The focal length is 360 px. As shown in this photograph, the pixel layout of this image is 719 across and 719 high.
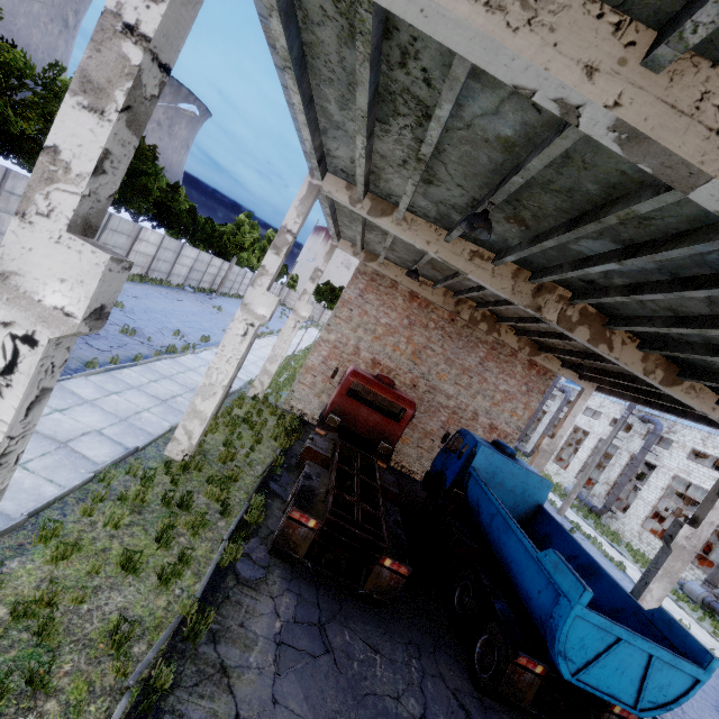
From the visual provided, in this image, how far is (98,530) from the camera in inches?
245

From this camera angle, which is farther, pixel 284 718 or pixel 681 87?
pixel 284 718

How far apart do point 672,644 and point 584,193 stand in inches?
332

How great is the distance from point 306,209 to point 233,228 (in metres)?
43.9

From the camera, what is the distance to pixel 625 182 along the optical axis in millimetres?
4293

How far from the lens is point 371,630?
7258 millimetres

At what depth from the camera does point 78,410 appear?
29.3 ft

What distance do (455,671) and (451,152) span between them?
9812 mm

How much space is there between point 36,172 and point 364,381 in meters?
10.8

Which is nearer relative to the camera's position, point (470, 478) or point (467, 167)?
point (467, 167)

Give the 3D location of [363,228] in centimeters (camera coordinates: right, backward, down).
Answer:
(13, -1146, -417)

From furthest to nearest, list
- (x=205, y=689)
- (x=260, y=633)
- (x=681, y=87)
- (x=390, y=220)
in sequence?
(x=390, y=220)
(x=260, y=633)
(x=205, y=689)
(x=681, y=87)

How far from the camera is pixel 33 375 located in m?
2.85

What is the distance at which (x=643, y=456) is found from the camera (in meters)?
31.4

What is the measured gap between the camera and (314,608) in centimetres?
704

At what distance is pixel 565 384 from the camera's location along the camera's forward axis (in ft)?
156

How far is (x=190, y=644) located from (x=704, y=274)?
9.47 m

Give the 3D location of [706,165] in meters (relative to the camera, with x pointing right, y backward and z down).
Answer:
(2.59, -2.69, -1.45)

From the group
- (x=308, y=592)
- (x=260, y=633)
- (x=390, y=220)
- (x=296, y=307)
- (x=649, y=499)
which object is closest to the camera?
(x=260, y=633)

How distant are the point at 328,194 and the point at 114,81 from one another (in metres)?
6.41

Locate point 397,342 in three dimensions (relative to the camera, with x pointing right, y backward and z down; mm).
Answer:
(1739, -16609, -805)

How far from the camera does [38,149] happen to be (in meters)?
20.1

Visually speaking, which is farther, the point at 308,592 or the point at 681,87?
the point at 308,592
